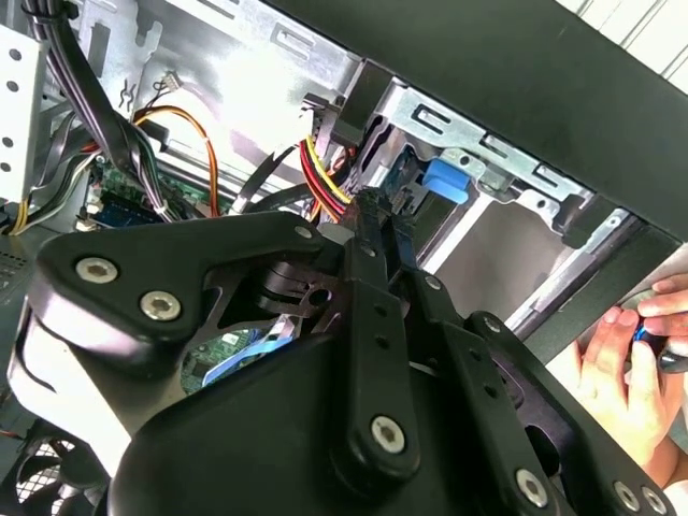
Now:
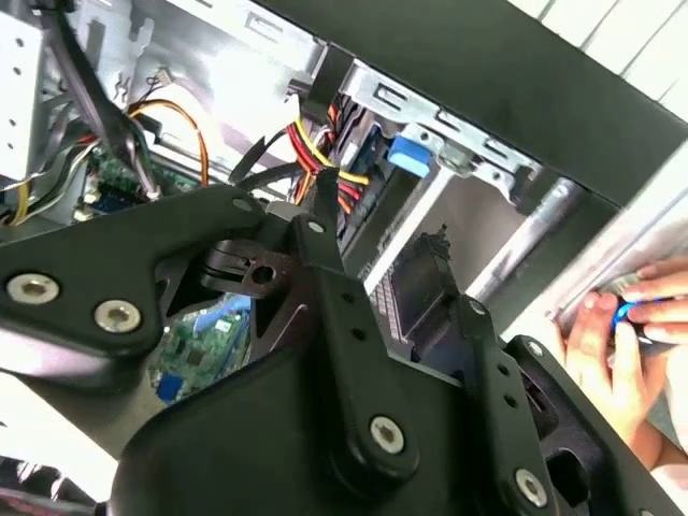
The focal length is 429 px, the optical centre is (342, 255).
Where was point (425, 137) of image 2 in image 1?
[465, 161]
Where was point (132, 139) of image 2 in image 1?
[138, 150]
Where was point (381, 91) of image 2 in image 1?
[421, 113]
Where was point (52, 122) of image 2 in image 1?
[53, 129]
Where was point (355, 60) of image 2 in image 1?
[393, 78]
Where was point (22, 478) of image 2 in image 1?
[20, 500]
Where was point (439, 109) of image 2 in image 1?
[485, 133]
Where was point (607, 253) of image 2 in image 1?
hidden
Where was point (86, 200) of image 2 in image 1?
[89, 210]
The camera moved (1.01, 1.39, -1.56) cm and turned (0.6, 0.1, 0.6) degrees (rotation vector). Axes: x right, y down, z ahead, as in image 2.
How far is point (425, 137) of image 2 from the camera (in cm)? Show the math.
Match in image 1: (465, 161)
Lens distortion: small
Corrected for the turn = (465, 161) rotated by (-0.6, -0.1, -0.6) degrees = (463, 164)
Shift in x = 463 - 425 = 38 px
Pixels from centre = 463 - 342 = 121 px
Depth = (focal length · move right - pixels from centre · move ahead) / shift = (429 · 1.01 - 121 · (-1.56)) / 38 = (433.29 - (-188.76)) / 38 = 622.05 / 38 = 16.4 cm
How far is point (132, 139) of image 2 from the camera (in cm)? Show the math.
Match in image 1: (138, 150)
Lens distortion: small
Corrected for the turn = (138, 150) rotated by (-0.6, -0.1, -0.6) degrees = (137, 157)
Shift in y = 157 - 139 = 18 px
Pixels from centre = 157 - 255 = -98 px
Depth = (focal length · move down - pixels from centre · move ahead) / shift = (429 · 1.39 - (-98) · (-1.56)) / 18 = (596.31 - 152.88) / 18 = 443.43 / 18 = 24.6 cm
